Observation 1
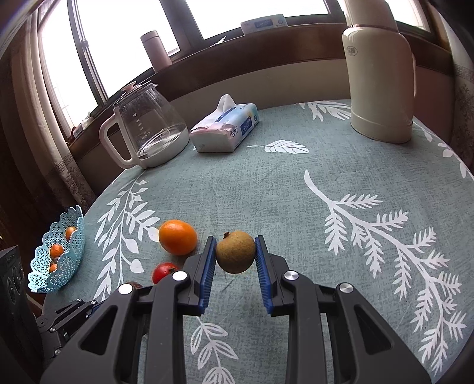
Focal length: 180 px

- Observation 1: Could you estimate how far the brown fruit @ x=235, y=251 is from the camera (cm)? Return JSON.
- {"result_cm": 10.7}
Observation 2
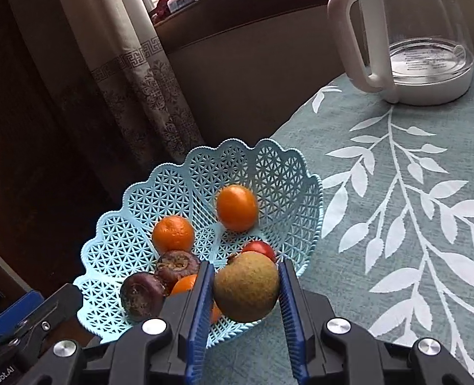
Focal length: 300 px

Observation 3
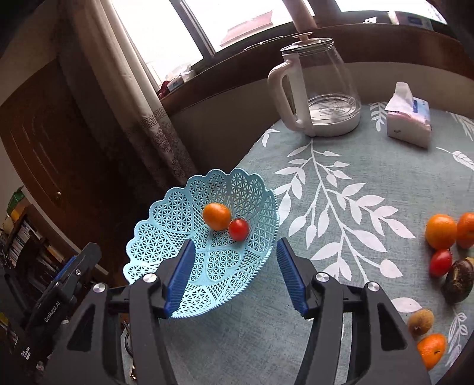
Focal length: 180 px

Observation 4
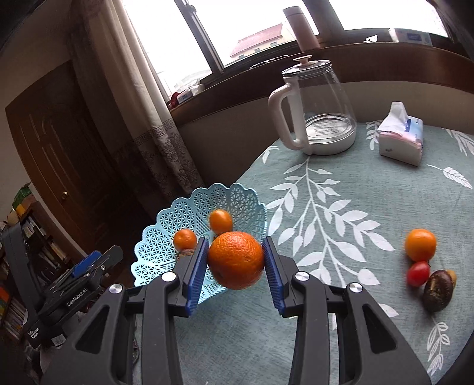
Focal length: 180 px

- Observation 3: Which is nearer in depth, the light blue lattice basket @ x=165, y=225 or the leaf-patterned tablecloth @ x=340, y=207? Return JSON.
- {"result": "leaf-patterned tablecloth"}
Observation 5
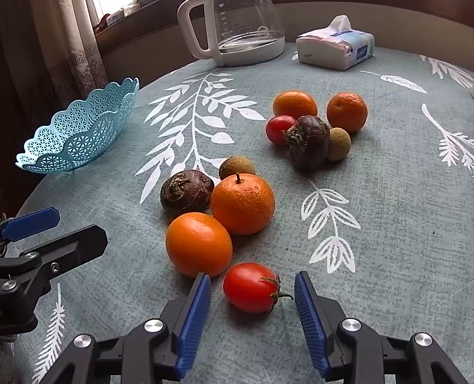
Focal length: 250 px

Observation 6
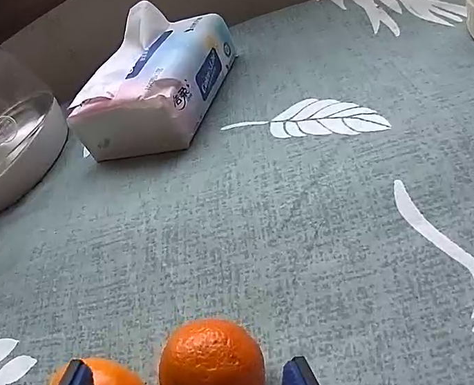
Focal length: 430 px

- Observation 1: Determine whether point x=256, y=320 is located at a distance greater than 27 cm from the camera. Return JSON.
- {"result": false}
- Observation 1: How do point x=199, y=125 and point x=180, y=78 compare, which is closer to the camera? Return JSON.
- {"result": "point x=199, y=125"}
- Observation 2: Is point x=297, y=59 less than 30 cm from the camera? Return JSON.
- {"result": false}
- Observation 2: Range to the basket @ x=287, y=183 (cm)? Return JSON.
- {"result_cm": 25.3}
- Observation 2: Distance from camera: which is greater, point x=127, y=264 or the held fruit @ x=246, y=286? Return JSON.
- {"result": "point x=127, y=264"}
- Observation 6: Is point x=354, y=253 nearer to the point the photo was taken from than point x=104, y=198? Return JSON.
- {"result": true}
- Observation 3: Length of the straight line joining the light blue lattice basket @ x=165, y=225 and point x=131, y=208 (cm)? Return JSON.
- {"result_cm": 151.7}
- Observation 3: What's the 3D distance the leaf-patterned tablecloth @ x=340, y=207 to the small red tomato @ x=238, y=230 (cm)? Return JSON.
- {"result_cm": 13.0}
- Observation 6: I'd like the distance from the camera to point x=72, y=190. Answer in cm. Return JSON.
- {"result_cm": 30.2}
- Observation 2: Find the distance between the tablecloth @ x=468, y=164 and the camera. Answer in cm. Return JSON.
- {"result_cm": 20.7}
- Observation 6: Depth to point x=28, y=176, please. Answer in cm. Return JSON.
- {"result_cm": 34.8}
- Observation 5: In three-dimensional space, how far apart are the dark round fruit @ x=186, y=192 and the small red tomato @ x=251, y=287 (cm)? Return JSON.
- {"result_cm": 8.7}
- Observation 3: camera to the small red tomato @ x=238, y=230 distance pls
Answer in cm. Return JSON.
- {"result_cm": 21.7}
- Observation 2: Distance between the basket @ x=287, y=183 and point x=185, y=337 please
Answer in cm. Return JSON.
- {"result_cm": 19.1}
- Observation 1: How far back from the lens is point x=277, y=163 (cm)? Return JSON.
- {"result_cm": 23.8}
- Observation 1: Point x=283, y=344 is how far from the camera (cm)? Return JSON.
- {"result_cm": 9.1}
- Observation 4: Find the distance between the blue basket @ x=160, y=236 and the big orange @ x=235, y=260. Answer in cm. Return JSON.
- {"result_cm": 23.8}
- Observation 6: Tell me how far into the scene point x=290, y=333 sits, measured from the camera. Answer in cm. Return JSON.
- {"result_cm": 15.8}
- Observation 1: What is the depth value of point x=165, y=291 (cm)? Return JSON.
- {"result_cm": 6.6}
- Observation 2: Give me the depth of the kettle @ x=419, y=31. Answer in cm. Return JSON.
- {"result_cm": 26.8}
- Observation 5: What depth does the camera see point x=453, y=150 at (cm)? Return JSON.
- {"result_cm": 16.2}
